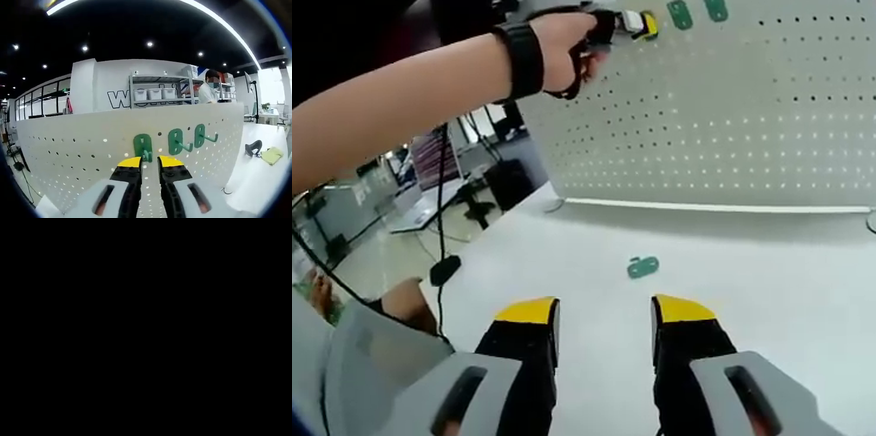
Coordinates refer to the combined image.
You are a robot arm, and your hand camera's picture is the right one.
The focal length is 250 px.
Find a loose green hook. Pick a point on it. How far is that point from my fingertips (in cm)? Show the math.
Where the fingertips would meet: at (626, 283), depth ≈ 12.8 cm
Loose green hook: at (641, 267), depth ≈ 32.4 cm
Ahead = object depth - fingertip depth = 32.4 - 12.8 = 19.6 cm
Right of the fingertips ≈ 3.8 cm
Down from the fingertips ≈ 6.1 cm
Total distance = √(ahead² + right² + down²) = √(19.6² + 3.8² + 6.1²) = 20.9 cm
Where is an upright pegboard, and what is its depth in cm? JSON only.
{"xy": [754, 91], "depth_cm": 27.0}
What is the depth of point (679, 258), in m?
0.333
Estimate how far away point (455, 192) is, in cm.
71.5
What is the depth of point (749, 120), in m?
0.294
